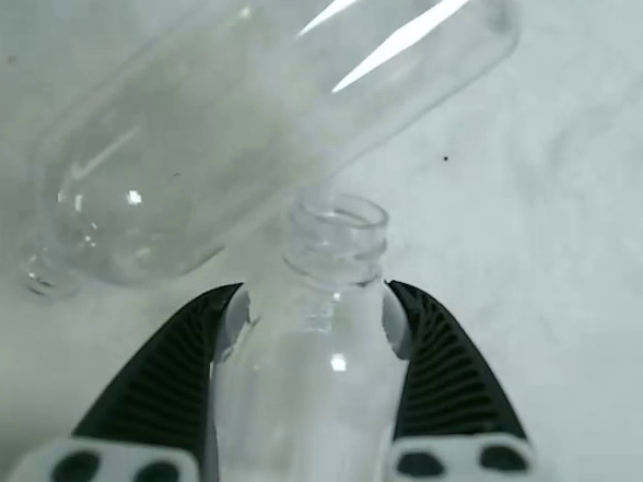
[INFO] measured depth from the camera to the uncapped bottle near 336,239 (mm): 137
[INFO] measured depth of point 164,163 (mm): 129
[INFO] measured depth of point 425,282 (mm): 143
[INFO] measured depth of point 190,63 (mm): 121
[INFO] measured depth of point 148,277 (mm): 141
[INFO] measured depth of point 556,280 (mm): 144
